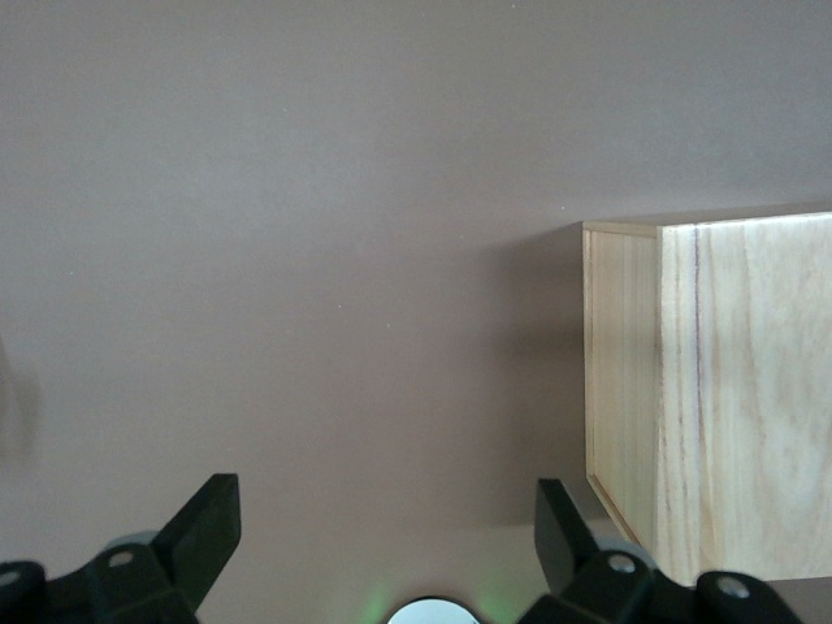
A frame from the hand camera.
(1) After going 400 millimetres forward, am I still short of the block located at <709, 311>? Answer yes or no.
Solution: no
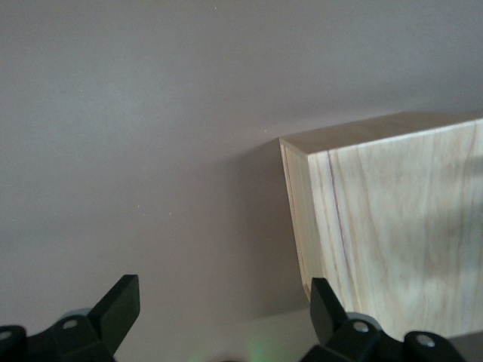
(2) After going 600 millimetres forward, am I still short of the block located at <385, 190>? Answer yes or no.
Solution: no
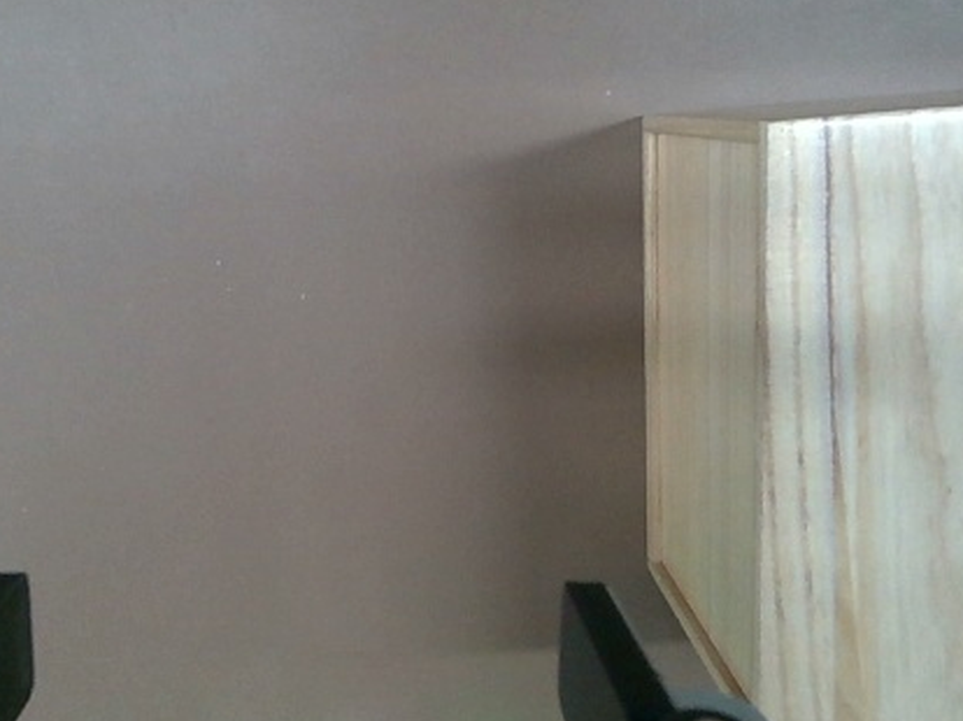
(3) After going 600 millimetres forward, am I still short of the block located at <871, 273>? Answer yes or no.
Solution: no
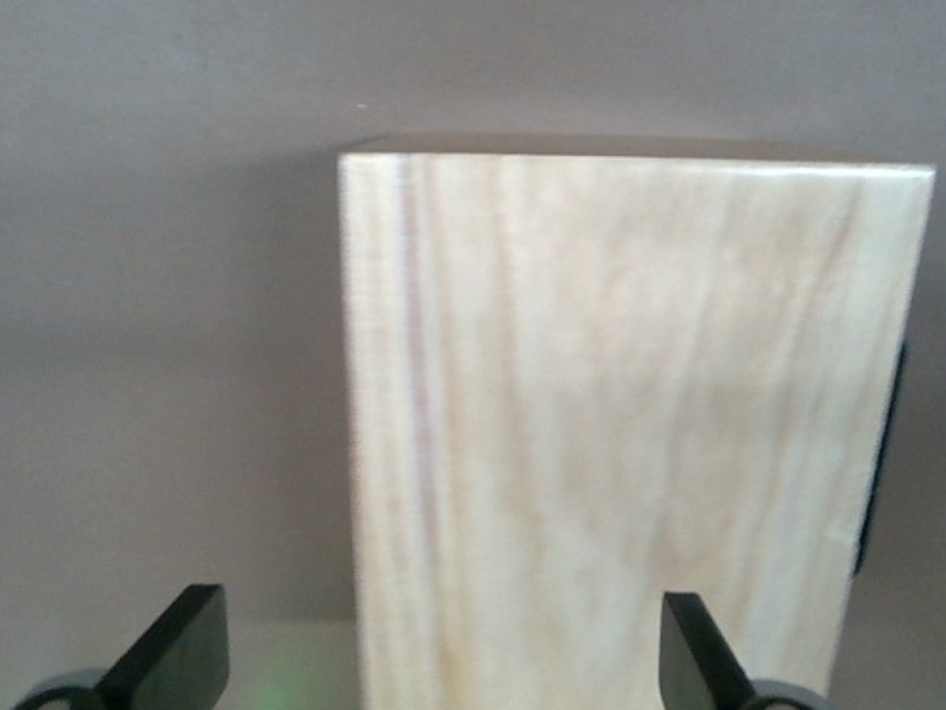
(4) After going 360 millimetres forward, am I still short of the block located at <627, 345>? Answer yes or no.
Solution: no
